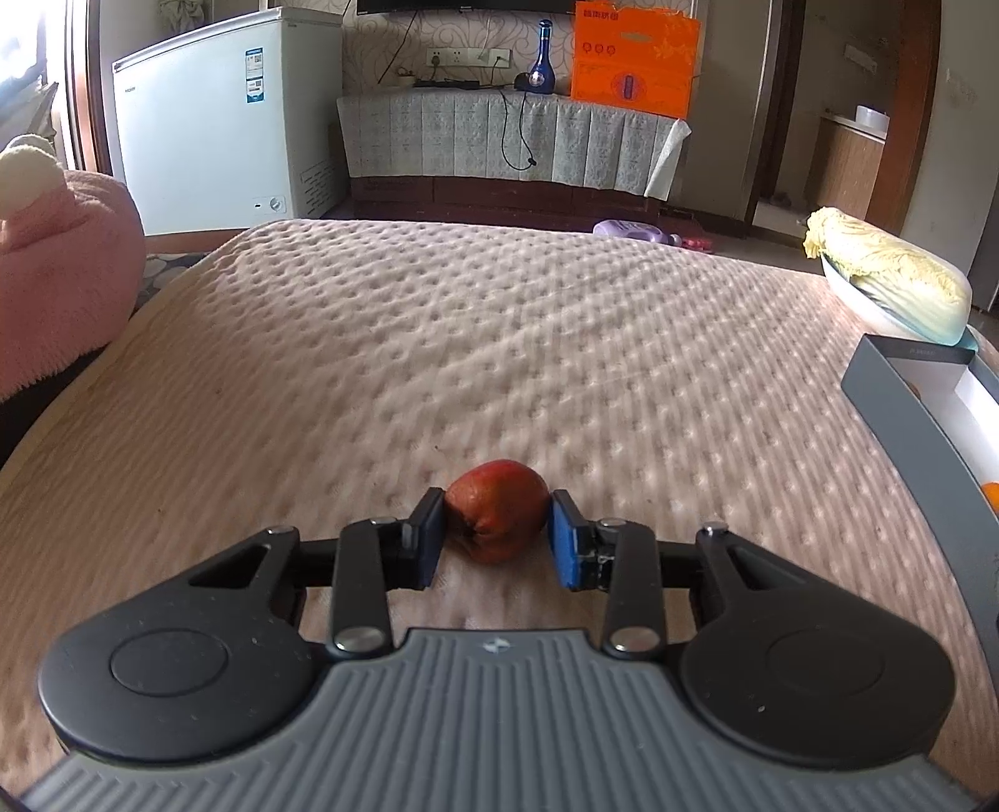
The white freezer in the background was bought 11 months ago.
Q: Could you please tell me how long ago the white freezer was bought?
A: The white freezer was bought 11 months ago.
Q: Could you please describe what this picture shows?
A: A gripper holds a wrinkled red fruit above a pinkish-beige quilted surface, with a cabbage and a grey box to the right and a white freezer and a cloth-covered stand in the background.
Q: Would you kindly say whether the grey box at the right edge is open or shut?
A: It is open.
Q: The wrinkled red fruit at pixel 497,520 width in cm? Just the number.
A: 3.4
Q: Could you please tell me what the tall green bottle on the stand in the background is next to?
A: The tall bottle is actually blue rather than green, and it stands next to a large orange box.
